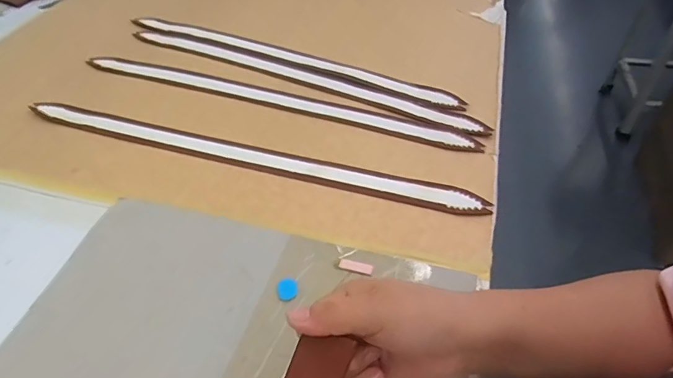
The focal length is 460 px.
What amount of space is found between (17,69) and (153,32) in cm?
19.9

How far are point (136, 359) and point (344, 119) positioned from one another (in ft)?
1.120

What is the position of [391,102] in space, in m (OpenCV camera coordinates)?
(0.071, -0.110, 0.580)

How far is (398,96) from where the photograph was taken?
587 mm

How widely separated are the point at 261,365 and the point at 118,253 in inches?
6.89

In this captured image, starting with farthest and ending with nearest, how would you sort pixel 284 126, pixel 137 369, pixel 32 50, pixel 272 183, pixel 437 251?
pixel 32 50
pixel 284 126
pixel 272 183
pixel 437 251
pixel 137 369

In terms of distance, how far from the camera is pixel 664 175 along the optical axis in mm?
1177

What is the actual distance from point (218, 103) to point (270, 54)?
127 mm

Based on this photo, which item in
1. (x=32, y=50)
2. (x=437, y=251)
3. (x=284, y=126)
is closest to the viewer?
(x=437, y=251)

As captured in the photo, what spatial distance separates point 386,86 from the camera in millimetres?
602

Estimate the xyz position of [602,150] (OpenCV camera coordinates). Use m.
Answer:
(0.998, -0.146, 1.712)

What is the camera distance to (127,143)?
53.8cm

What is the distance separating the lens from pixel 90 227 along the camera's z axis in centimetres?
44.9

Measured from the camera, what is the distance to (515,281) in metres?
1.840

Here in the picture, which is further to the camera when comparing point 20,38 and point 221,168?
point 20,38

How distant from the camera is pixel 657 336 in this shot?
0.305m

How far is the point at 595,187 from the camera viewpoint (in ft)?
6.228

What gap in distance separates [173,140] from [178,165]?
1.60 inches

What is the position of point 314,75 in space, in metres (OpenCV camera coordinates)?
(-0.030, -0.156, 0.629)

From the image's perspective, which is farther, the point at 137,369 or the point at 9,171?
the point at 9,171

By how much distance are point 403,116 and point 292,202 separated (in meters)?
0.190

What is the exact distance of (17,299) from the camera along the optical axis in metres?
0.405

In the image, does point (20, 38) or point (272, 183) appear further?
point (20, 38)
